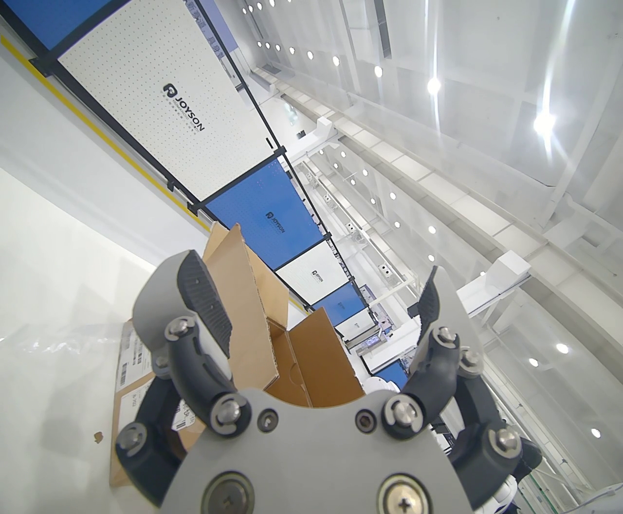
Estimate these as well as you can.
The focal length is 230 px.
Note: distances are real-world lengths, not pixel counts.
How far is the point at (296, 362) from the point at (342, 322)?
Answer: Approx. 16.1 feet
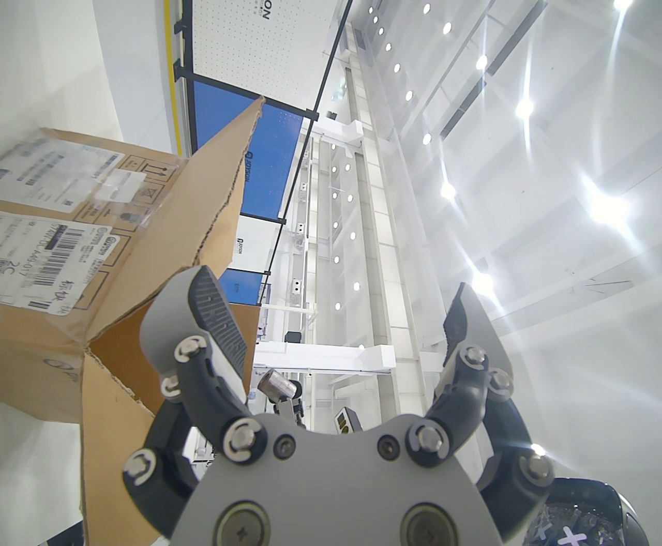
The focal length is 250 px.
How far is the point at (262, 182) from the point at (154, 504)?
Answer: Approx. 10.0 feet
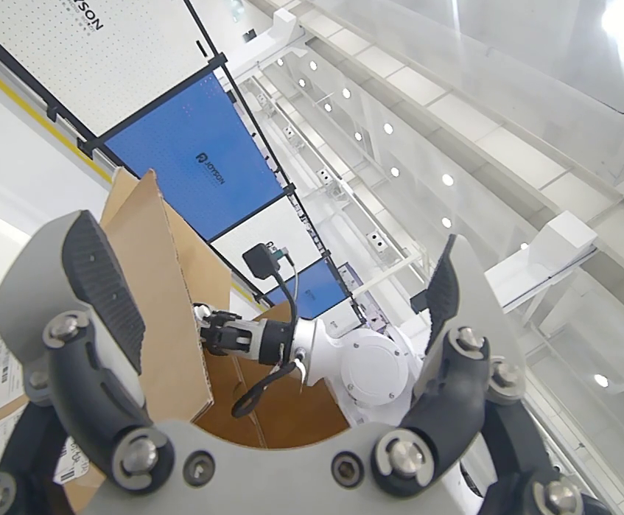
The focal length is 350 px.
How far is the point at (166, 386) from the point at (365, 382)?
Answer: Approx. 0.8 feet
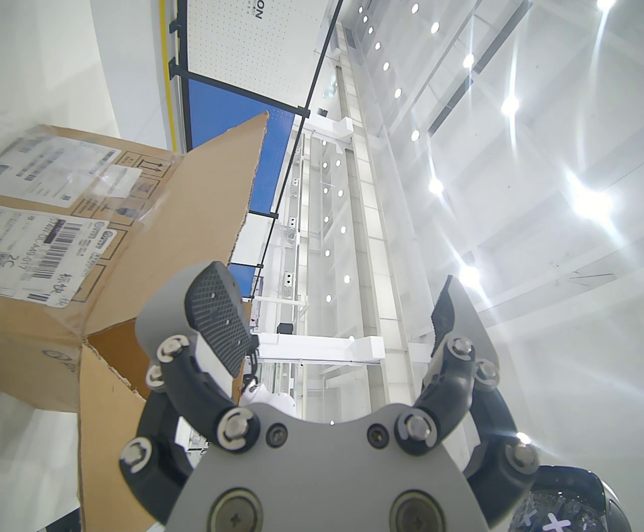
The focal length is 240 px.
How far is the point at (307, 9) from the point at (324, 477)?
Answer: Approx. 7.8 feet
